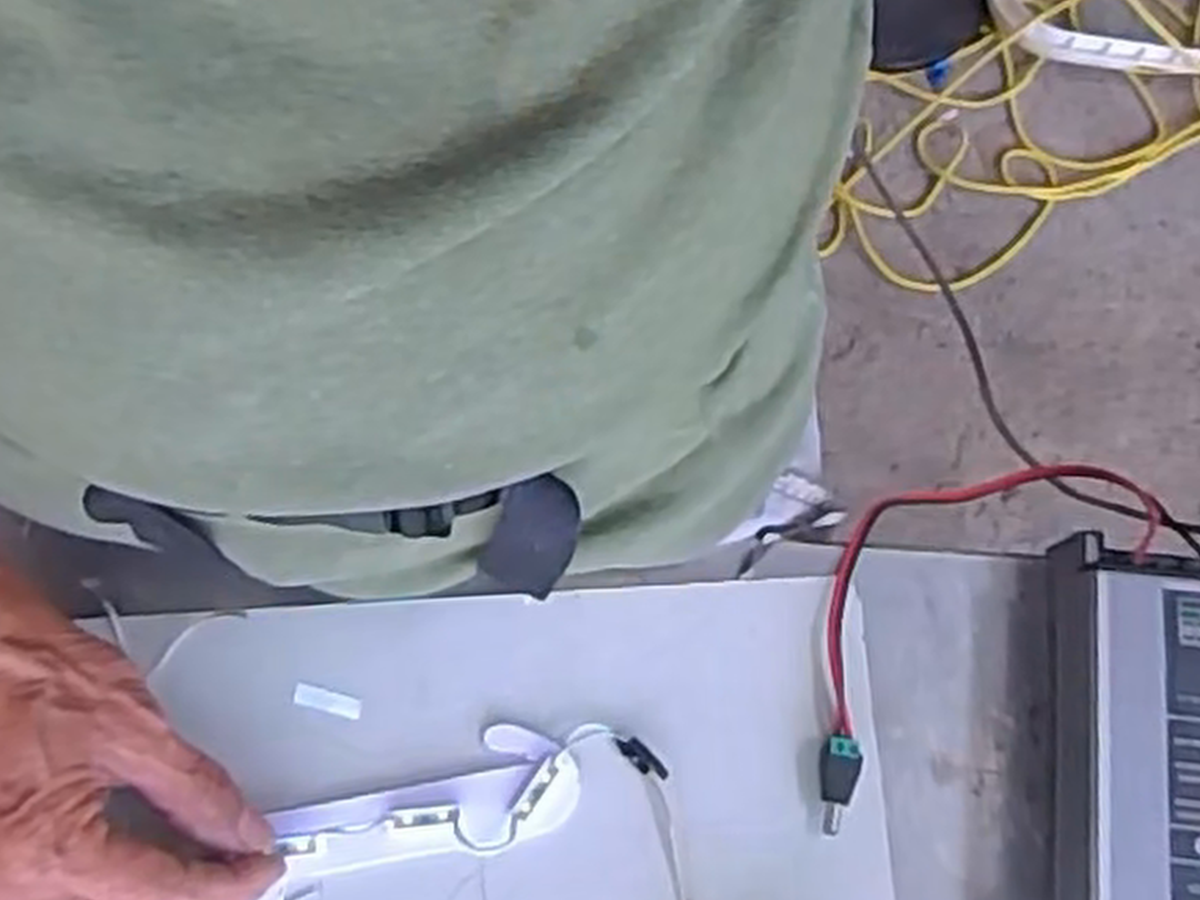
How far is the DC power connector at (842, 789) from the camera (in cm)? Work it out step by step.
Edge pixels: (836, 732), (836, 835)
Physical span ≈ 3.7 cm
Apparent span = 835 - 732 = 103 px
Focal length ≈ 1250 px
Distance = focal length · physical span / apparent span = 1250 · 3.7 / 103 = 44.9 cm
